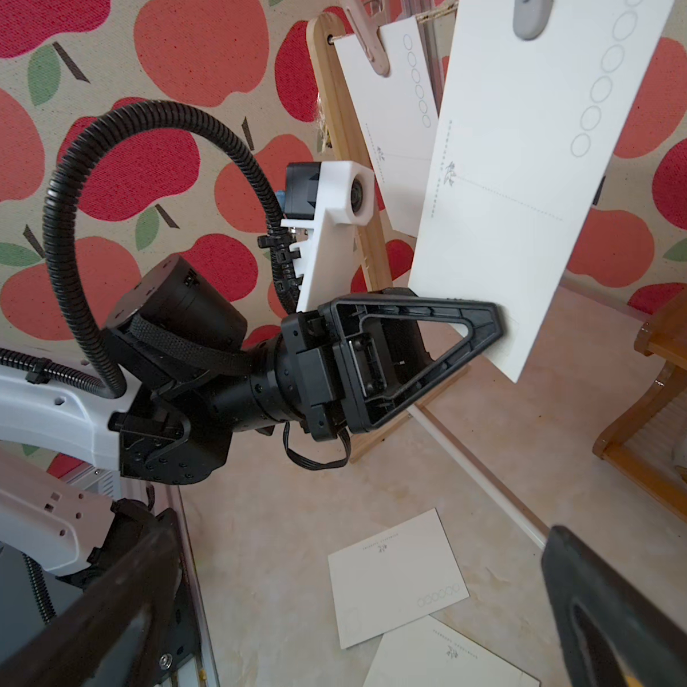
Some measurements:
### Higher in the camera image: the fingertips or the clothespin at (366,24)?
the clothespin at (366,24)

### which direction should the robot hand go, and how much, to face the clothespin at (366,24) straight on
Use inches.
right: 0.2 in and up: 5.4 in

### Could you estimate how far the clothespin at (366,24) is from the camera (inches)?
9.0 in

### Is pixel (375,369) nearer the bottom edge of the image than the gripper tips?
no

